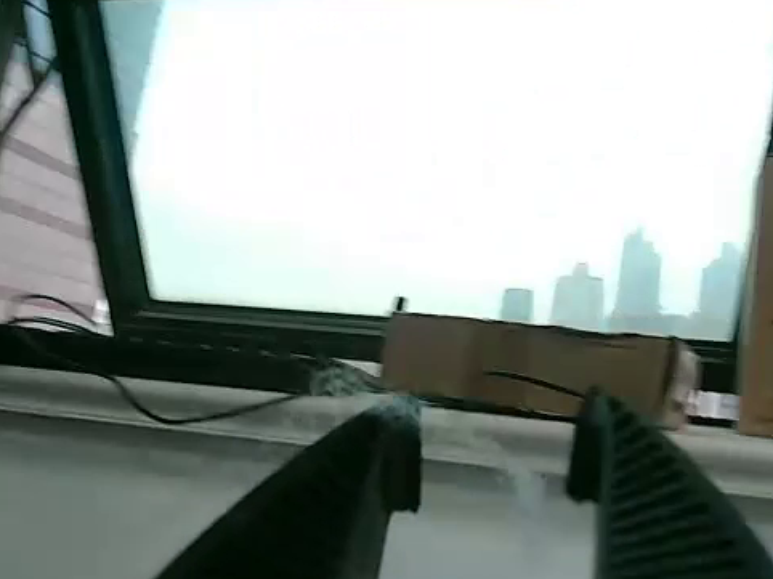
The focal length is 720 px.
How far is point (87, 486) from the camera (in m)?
0.494
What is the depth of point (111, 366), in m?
0.497
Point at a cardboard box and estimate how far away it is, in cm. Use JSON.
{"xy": [437, 355], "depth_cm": 46.7}
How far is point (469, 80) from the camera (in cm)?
76.7
